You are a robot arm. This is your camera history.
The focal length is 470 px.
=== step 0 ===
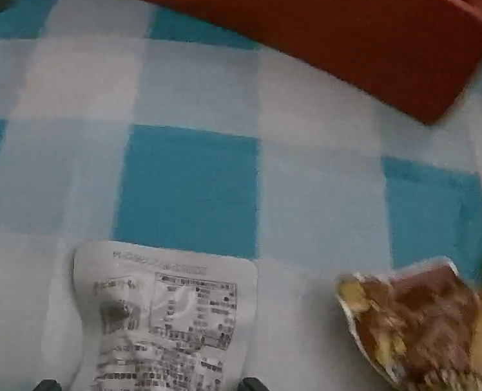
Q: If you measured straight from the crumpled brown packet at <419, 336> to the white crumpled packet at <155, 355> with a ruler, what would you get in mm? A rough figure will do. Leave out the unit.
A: 92
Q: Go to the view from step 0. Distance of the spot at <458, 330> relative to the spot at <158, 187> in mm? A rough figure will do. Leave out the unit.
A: 127
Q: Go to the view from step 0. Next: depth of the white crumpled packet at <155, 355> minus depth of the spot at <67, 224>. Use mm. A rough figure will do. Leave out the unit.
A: -42
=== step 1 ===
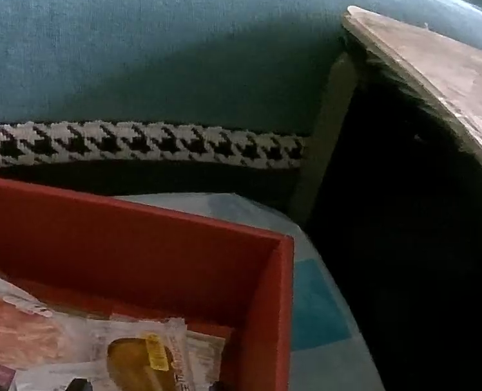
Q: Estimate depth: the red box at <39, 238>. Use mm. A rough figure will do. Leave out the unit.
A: 210
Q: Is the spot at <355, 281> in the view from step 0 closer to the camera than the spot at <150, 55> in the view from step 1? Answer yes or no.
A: Yes
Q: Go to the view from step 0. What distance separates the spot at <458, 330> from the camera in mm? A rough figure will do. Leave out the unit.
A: 160
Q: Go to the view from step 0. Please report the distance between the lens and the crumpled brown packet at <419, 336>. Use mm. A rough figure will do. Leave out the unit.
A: 156
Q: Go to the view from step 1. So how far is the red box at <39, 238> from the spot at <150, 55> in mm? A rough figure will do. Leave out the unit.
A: 109
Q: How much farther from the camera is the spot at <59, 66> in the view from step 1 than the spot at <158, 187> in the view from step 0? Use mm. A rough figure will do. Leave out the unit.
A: 37
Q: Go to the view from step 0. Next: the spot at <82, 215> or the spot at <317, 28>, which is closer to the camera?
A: spot at <82, 215>
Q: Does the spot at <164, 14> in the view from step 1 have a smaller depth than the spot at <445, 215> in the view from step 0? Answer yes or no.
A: No
